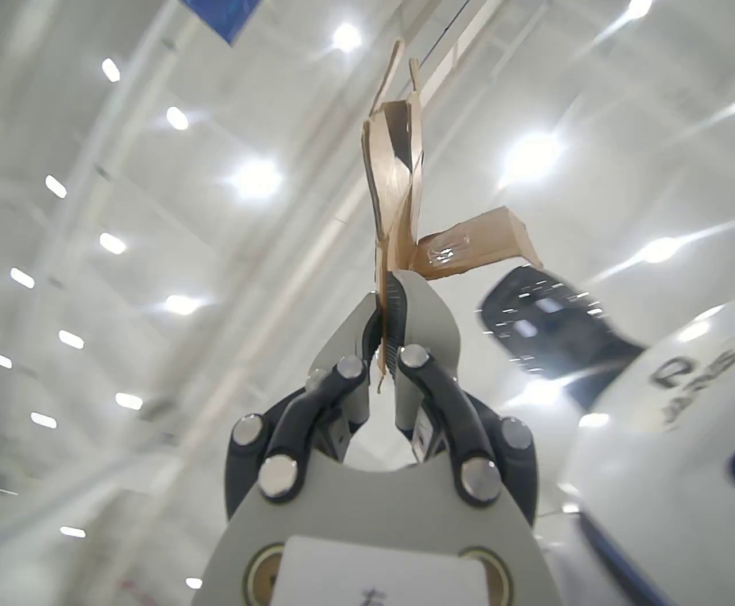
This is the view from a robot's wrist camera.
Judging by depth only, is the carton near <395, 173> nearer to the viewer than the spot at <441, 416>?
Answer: no
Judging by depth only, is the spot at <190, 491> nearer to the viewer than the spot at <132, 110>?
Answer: no
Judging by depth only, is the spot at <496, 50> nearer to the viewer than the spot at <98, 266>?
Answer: yes
